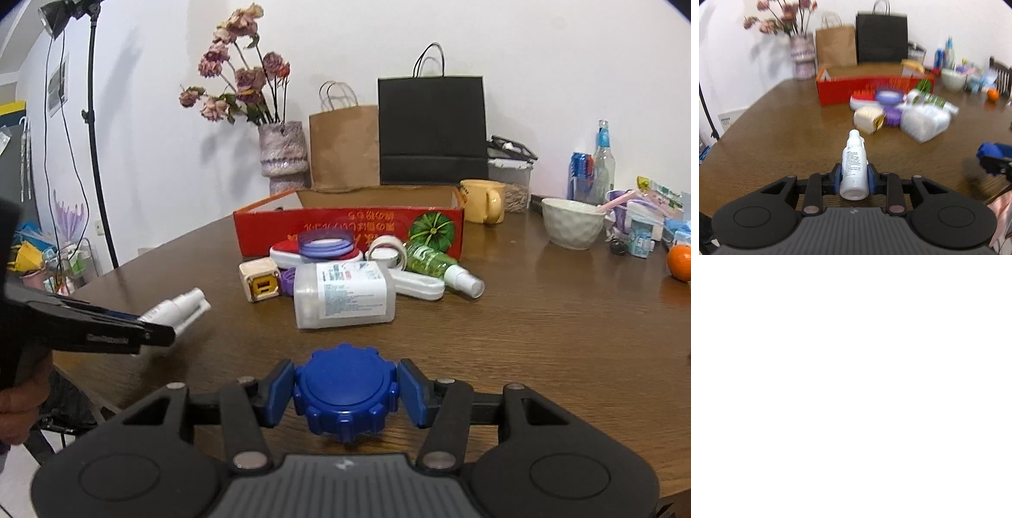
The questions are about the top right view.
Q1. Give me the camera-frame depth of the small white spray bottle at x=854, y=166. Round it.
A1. Depth: 5 inches.

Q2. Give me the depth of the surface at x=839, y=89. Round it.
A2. Depth: 14 inches.

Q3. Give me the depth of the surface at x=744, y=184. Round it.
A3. Depth: 7 inches.

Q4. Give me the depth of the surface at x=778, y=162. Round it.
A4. Depth: 8 inches.

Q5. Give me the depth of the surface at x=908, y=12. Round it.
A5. Depth: 24 inches.

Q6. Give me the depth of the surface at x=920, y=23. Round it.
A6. Depth: 25 inches.

